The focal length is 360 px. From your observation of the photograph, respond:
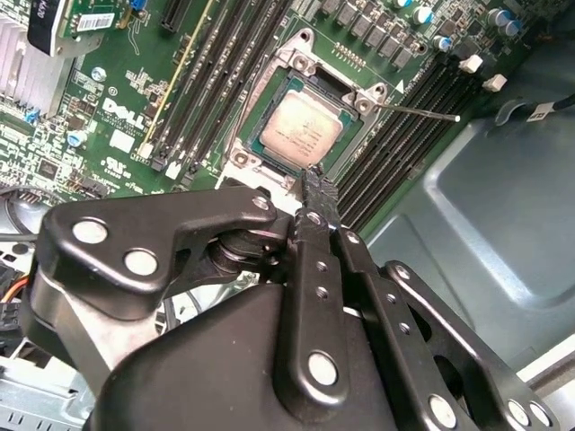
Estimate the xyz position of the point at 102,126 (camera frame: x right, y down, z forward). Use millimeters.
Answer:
(-118, -56, 226)

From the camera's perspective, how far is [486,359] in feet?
0.31

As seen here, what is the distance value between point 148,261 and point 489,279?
0.16 m

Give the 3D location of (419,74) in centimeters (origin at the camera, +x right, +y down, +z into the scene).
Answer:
(8.1, -8.5, 21.5)

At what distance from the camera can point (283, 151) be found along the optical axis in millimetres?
230

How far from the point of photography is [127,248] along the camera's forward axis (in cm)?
7.0

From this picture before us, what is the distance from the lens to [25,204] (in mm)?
269

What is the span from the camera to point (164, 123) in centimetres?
22.0

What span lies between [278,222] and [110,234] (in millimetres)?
60

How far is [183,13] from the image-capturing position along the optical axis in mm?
194

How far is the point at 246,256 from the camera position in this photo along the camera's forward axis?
114 millimetres

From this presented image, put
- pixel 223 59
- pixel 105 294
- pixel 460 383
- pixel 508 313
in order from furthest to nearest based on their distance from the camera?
pixel 223 59
pixel 508 313
pixel 460 383
pixel 105 294

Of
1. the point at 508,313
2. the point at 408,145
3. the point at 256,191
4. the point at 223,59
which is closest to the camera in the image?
the point at 256,191

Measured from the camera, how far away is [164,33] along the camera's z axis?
201 mm

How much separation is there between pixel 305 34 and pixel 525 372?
0.635ft

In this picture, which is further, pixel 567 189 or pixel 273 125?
pixel 273 125

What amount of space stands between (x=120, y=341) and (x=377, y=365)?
0.05 metres

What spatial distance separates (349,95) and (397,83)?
0.101 feet

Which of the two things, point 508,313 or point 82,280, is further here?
point 508,313

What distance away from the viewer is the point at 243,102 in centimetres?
22.1

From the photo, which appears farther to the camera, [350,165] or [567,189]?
[350,165]

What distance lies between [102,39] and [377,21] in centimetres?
15.7

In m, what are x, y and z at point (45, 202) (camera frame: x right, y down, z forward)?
(-0.173, -0.008, 0.253)
